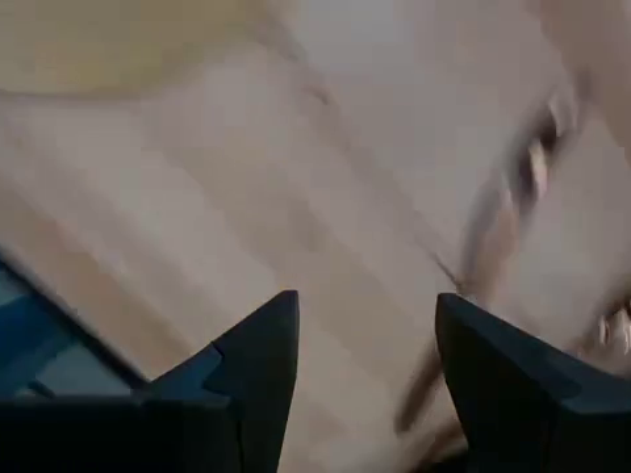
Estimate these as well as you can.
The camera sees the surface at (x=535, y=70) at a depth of 0.180 metres.
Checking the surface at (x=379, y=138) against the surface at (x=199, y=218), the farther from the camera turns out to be the surface at (x=199, y=218).
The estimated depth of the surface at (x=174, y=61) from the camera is 0.209 metres.
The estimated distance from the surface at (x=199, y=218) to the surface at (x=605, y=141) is 0.207 metres.
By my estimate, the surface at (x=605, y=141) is 0.185 metres from the camera.
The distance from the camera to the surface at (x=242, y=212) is 0.239 metres.
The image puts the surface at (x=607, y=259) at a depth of 0.206 metres.
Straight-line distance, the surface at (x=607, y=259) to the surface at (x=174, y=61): 0.234 metres.
